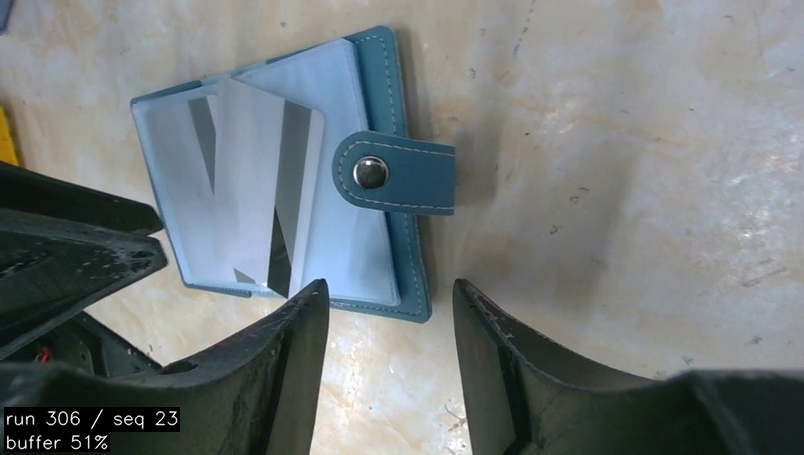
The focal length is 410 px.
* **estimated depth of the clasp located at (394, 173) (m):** 0.117
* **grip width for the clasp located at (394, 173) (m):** 0.021
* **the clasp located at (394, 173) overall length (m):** 0.037
